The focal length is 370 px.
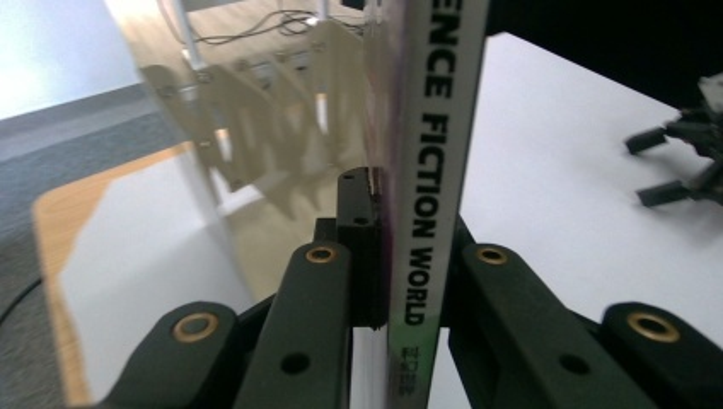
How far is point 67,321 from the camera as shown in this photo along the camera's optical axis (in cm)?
31.7

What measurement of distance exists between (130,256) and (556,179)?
470 mm

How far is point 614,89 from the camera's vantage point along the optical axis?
577 mm

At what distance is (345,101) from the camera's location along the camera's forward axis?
35.7 cm

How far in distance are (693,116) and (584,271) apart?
0.254 metres

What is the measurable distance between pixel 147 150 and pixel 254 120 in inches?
51.73

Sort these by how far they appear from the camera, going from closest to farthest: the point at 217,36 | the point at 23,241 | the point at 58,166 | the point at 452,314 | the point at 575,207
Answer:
the point at 452,314, the point at 575,207, the point at 23,241, the point at 58,166, the point at 217,36

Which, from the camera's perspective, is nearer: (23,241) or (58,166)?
(23,241)

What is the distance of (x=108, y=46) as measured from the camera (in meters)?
1.480

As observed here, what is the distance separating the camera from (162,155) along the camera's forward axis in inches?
18.47

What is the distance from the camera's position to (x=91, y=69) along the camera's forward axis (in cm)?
149.5

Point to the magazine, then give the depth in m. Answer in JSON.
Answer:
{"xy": [430, 171], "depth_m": 0.057}

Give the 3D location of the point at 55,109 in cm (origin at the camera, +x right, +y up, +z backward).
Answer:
(-125.1, 38.8, -149.9)

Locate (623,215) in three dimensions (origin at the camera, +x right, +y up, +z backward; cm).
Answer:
(28.6, -1.2, -40.2)

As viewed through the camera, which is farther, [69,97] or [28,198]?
[69,97]

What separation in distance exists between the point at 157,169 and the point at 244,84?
0.196 meters

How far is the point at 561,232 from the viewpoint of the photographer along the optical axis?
384 mm

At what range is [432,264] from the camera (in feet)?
0.214
